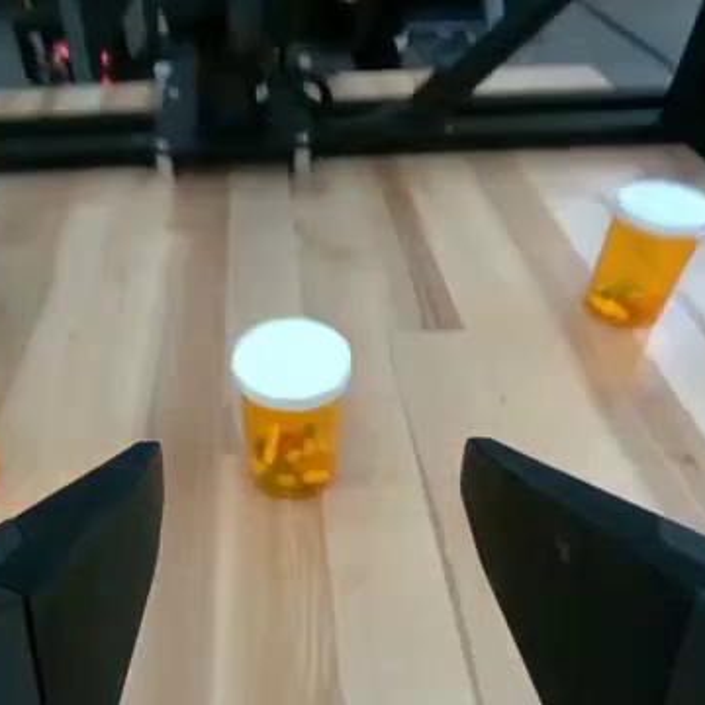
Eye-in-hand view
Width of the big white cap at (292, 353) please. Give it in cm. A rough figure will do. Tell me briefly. About 4 cm across.
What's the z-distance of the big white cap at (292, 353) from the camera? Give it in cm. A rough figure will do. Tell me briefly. Approximately 24 cm.
